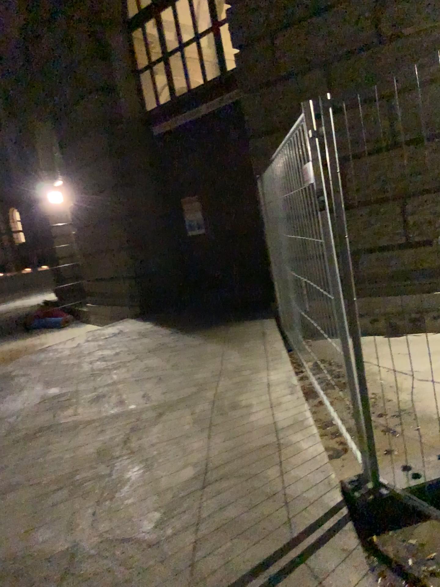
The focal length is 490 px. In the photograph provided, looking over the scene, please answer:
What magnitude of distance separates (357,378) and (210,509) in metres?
0.98

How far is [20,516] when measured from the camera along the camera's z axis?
8.88 ft

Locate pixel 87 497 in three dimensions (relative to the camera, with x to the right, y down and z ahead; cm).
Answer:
(-75, 119, 277)

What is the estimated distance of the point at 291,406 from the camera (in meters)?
3.50

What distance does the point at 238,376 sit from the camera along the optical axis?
4262 millimetres

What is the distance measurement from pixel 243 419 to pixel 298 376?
0.80 metres

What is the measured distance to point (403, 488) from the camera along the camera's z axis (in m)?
2.20

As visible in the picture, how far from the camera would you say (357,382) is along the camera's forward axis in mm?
2309

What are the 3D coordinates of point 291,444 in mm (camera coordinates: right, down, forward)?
(435, 951, 2949)

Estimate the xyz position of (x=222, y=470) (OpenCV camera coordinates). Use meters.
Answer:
(0.02, 1.05, 2.79)

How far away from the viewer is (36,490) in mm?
2945

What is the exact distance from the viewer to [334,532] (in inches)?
84.9

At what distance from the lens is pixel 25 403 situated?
14.8 ft

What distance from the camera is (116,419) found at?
376cm

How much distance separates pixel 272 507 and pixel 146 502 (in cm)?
69

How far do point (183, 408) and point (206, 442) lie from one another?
0.64m
